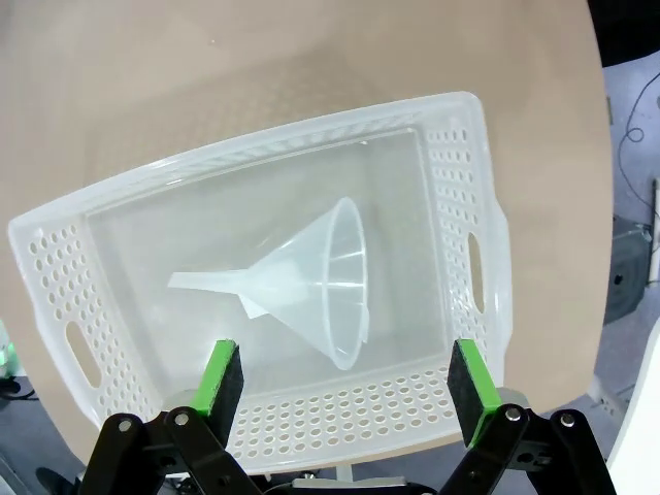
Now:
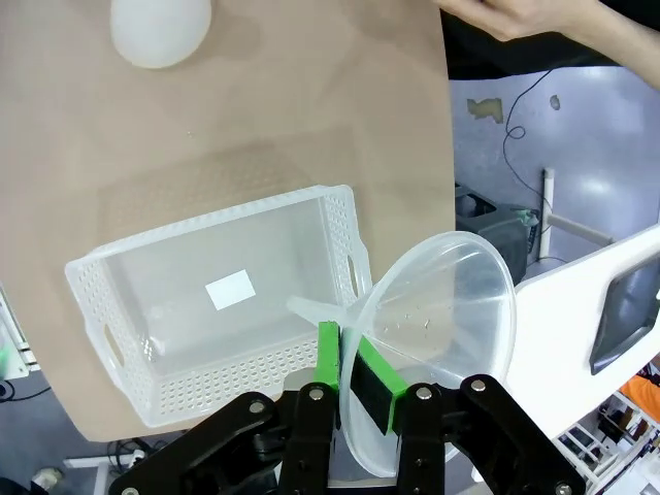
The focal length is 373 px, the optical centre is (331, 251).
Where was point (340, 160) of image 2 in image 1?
[451, 86]
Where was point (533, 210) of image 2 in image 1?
[645, 226]
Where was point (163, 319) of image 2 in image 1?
[168, 324]
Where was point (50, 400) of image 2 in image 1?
hidden
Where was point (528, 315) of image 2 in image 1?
out of view
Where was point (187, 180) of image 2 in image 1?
[206, 109]
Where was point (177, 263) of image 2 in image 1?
[189, 239]
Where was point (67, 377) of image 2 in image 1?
[53, 386]
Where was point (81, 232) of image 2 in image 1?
[63, 189]
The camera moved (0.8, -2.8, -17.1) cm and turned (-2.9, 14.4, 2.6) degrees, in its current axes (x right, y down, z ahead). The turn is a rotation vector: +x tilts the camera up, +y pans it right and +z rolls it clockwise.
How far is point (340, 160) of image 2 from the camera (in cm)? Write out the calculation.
Same point in image 1: (451, 86)
Lens distortion: too large to triangulate
Depth by eye: about 41.4 cm
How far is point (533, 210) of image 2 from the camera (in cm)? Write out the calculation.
Same point in image 1: (645, 226)
Lens distortion: too large to triangulate
Depth by eye: about 169.5 cm
